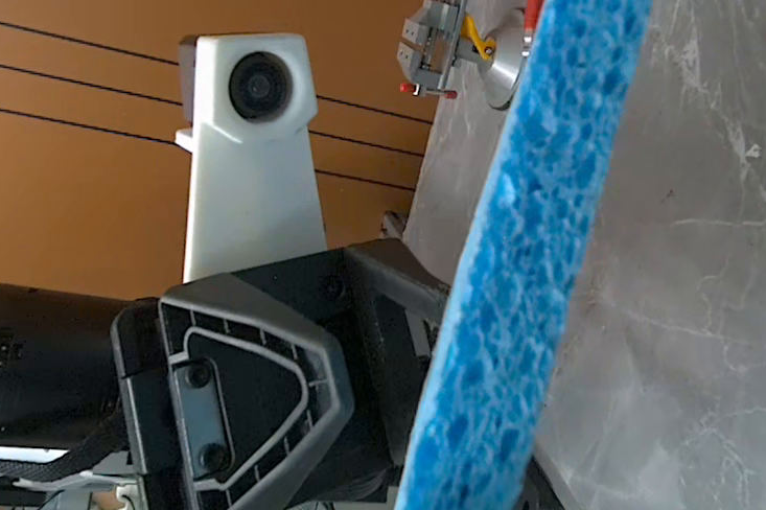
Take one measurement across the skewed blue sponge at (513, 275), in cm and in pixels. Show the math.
True size ≈ 1.6 cm
Opposite edges: (461, 262), (570, 290)
Apparent size = √((570 - 461)² + (290 - 262)²) = 113 px
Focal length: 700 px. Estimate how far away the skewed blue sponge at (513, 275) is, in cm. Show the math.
Distance = focal length × true size / apparent size = 700 × 1.6 / 113 = 9.9 cm
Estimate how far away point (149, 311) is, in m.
0.226
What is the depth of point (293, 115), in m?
0.233
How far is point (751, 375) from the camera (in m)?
0.295
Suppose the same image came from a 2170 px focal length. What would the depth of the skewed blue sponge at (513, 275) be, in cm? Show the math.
Distance = focal length × true size / apparent size = 2170 × 1.6 / 113 = 30.7 cm
